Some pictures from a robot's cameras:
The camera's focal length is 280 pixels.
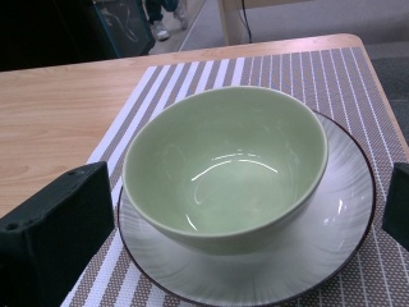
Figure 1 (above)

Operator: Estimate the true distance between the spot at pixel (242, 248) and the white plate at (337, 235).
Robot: ~6.9 centimeters.
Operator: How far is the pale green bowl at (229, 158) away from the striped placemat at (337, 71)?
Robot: ~19.4 centimeters.
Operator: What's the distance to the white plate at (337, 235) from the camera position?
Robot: ~17.0 centimeters.
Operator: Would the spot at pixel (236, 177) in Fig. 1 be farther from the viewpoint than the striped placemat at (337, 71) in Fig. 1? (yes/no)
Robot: No.
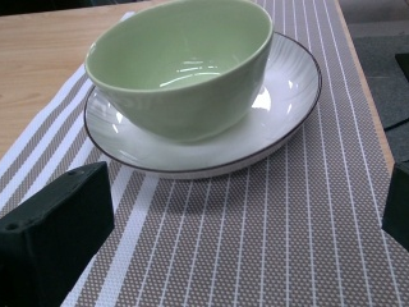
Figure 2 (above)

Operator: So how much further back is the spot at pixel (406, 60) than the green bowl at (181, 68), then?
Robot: ~99.1 centimeters.
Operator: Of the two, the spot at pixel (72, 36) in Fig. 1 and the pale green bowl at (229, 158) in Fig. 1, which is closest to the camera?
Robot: The pale green bowl at (229, 158) in Fig. 1.
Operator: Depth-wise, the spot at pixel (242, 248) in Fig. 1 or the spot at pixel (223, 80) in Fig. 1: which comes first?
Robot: The spot at pixel (242, 248) in Fig. 1.
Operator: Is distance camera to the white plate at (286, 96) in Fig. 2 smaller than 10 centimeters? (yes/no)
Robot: No.
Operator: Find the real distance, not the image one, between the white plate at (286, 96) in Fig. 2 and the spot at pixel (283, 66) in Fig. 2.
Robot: ~3.6 centimeters.
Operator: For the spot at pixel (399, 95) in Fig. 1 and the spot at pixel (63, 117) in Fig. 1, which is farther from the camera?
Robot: The spot at pixel (399, 95) in Fig. 1.
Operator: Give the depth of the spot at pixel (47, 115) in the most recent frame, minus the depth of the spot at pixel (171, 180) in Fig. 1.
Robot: 7.1 centimeters.
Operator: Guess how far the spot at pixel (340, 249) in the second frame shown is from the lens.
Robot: ~14.3 centimeters.
